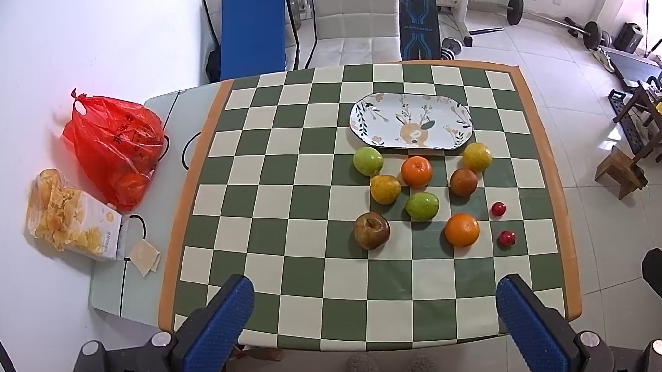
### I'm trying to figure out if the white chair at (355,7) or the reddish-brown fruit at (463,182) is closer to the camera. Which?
The reddish-brown fruit

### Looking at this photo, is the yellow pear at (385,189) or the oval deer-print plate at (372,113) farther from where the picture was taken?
The oval deer-print plate

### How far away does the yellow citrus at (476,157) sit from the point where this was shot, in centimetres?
57 cm

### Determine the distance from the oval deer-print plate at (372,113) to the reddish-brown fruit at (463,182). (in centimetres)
27 cm

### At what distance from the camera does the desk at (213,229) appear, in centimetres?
56 cm

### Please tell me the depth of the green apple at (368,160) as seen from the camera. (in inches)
23 in

